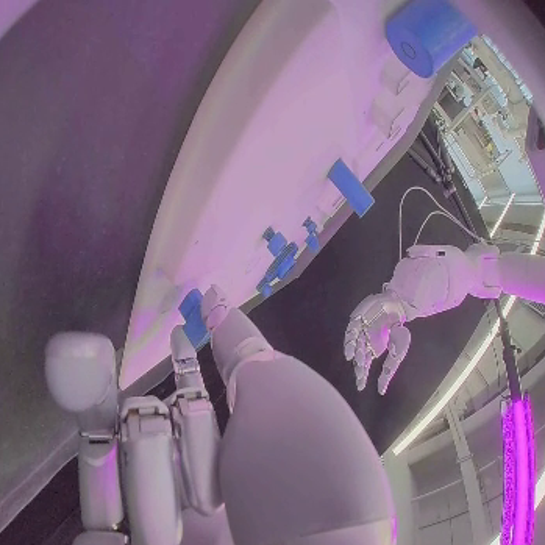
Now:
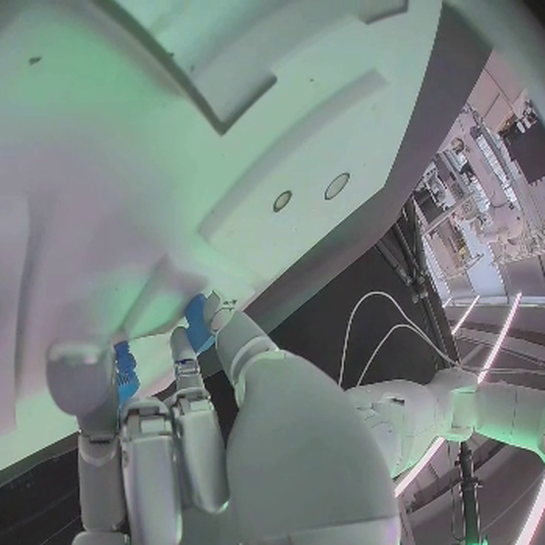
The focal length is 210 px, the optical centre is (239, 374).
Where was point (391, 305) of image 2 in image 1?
[427, 197]
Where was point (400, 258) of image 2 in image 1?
[429, 160]
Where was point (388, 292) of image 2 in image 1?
[423, 187]
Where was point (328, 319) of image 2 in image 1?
[376, 220]
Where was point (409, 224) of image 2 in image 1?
[433, 131]
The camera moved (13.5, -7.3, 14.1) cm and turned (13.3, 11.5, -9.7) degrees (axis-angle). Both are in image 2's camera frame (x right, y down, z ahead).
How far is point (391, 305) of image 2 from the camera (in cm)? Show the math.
Same point in image 1: (427, 197)
Lens distortion: too large to triangulate
Estimated depth: about 55.6 cm
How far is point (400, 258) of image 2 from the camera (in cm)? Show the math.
Same point in image 1: (429, 160)
Lens distortion: too large to triangulate
Estimated depth: about 53.0 cm
